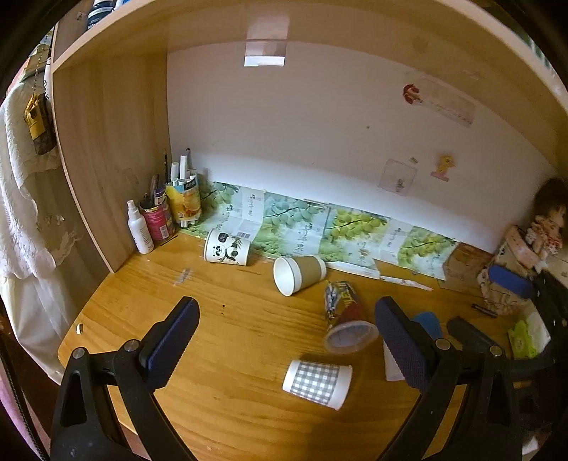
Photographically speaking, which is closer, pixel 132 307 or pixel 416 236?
pixel 132 307

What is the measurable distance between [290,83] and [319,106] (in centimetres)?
7.2

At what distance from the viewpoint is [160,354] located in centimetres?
6.7

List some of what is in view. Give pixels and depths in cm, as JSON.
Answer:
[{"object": "grey checked cup", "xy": [317, 382], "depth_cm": 23.4}, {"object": "brown cup", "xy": [298, 274], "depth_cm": 37.6}, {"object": "panda cup", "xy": [227, 251], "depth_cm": 41.3}, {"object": "red printed cup", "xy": [346, 325], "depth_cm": 27.9}, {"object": "spray bottle", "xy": [139, 228], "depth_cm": 39.8}, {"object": "wooden desk", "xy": [227, 340], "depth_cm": 32.3}]

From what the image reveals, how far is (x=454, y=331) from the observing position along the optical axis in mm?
105

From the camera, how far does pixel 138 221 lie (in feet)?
1.286

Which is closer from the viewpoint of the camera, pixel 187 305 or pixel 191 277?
pixel 187 305

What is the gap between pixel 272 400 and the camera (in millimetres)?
255

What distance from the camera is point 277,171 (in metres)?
0.466

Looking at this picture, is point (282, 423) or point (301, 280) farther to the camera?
point (301, 280)

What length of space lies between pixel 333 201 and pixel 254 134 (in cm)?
22.8

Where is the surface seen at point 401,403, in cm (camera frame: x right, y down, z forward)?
(19.5, 27.7, 24.5)

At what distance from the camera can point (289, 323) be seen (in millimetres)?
363

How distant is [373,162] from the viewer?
397 millimetres

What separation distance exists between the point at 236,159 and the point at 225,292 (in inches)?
11.52

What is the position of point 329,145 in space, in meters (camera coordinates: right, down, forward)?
(0.090, -0.182, 0.401)

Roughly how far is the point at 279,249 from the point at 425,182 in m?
0.364

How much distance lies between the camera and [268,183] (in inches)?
19.23
